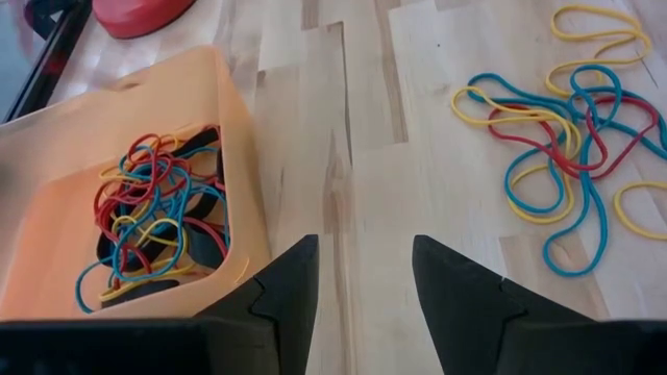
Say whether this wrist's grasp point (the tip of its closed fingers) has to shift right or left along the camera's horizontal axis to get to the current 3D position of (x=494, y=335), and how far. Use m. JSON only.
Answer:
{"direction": "right", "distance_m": 0.019}

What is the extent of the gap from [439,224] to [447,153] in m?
0.053

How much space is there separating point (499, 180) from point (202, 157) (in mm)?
230

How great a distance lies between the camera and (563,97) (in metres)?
0.231

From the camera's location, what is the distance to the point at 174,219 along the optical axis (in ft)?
0.781

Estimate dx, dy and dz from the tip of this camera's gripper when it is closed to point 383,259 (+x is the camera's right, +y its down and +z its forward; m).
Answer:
(0.019, 0.024, 0.102)

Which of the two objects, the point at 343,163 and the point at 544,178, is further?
the point at 343,163

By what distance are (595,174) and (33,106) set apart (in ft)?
1.758

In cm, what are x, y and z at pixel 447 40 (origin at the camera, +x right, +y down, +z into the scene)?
(9.3, -12.6, 28.2)

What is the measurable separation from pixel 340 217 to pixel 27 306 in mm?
258

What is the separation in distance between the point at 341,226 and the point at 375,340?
0.074 meters

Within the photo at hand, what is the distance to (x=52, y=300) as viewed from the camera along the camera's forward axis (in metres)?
0.260

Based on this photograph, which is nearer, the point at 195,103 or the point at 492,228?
the point at 492,228

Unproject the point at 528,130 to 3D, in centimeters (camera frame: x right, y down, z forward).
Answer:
(13.0, -4.0, 22.6)

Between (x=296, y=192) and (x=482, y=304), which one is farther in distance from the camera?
(x=296, y=192)

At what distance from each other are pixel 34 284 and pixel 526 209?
1.222ft

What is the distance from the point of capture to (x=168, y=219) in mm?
235

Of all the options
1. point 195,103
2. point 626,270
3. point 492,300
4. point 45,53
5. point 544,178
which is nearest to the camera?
point 492,300

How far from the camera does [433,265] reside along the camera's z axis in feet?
0.289

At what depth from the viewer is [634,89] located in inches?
8.73

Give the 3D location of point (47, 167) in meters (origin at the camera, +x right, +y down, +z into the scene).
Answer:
(-0.270, -0.022, 0.312)

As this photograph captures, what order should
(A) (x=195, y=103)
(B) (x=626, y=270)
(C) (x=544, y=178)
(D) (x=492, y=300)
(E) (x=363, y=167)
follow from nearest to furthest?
(D) (x=492, y=300)
(B) (x=626, y=270)
(C) (x=544, y=178)
(E) (x=363, y=167)
(A) (x=195, y=103)

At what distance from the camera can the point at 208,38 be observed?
36.8cm

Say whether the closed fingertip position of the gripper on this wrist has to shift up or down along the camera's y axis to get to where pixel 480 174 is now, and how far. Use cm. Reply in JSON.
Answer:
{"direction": "up", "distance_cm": 3.0}

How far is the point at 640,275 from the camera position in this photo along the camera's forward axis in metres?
0.175

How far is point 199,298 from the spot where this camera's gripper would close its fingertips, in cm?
11.5

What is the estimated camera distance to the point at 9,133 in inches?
10.98
